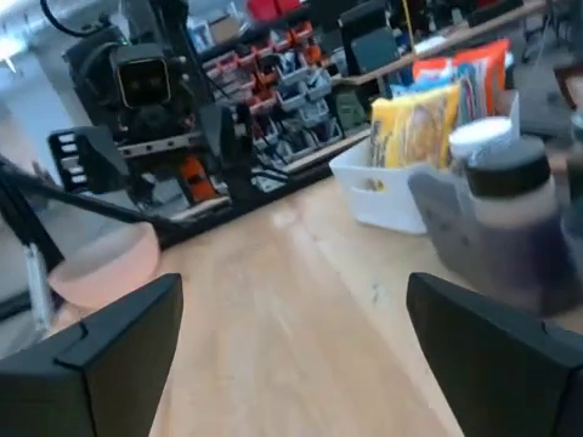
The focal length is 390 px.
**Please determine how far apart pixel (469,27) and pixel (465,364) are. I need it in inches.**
Roughly 108.2in in a straight line.

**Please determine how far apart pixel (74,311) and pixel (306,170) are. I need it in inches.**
Roughly 18.6in in a straight line.

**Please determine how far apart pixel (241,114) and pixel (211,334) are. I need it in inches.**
Roughly 9.0in in a straight line.

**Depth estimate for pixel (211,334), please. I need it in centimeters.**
About 40.7cm from the camera.

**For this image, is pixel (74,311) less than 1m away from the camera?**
Yep

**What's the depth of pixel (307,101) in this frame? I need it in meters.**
Estimated at 2.296m.

